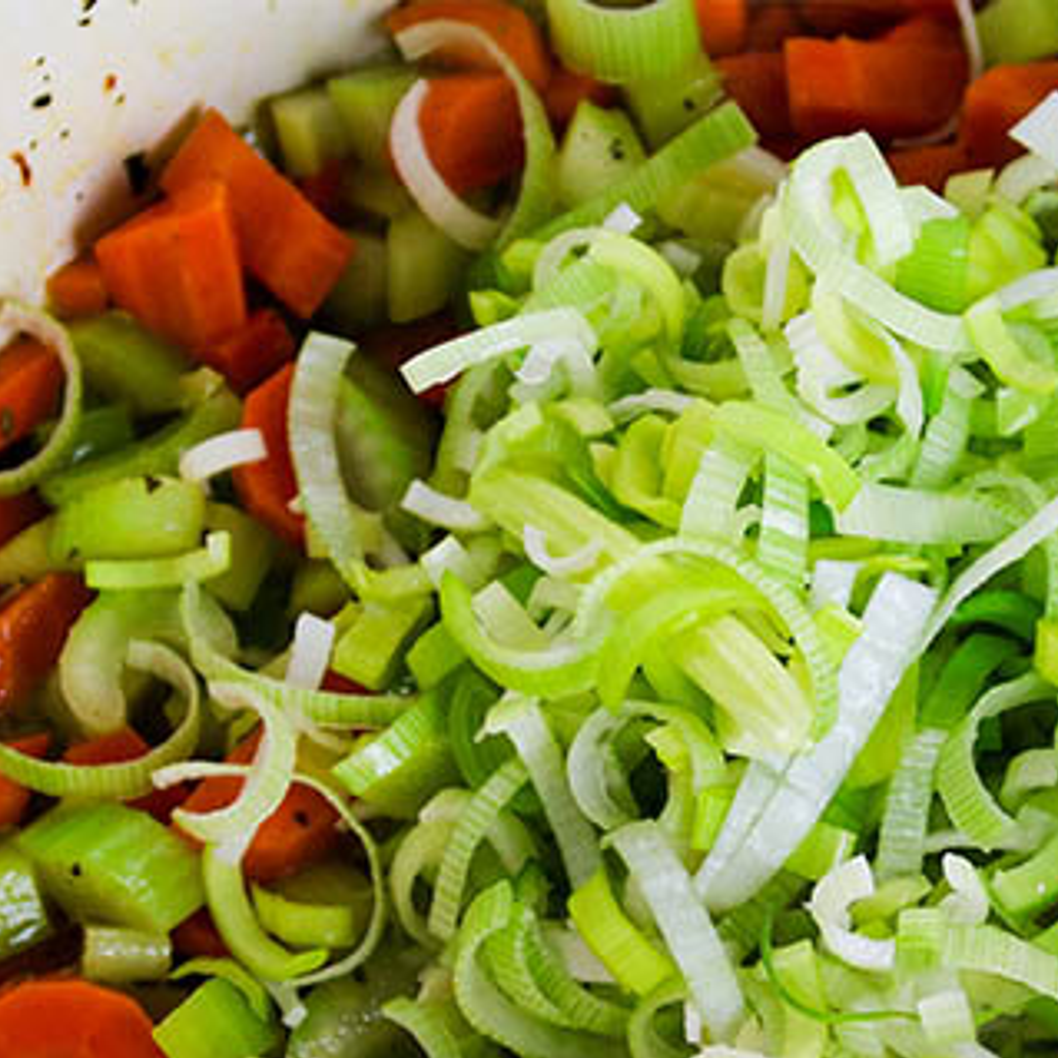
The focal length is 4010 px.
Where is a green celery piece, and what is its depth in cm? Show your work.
Position in the image: (147, 449)
Edge pixels: (48, 499), (240, 402)
Span in pixels = sqrt((240 - 48)**2 + (499 - 402)**2) = 215 px
Real span ~ 2.4 cm
Depth = focal length * real span / span in pixels = 4010 * 2.4 / 215 = 44.8 cm
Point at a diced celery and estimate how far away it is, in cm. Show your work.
Position in the image: (114, 867)
Edge pixels: (18, 834), (203, 900)
Span in pixels = sqrt((203 - 18)**2 + (900 - 834)**2) = 196 px
Real span ~ 2.1 cm
Depth = focal length * real span / span in pixels = 4010 * 2.1 / 196 = 43.0 cm
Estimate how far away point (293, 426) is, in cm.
44.8
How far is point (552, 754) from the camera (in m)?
0.418
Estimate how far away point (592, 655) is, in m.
0.414
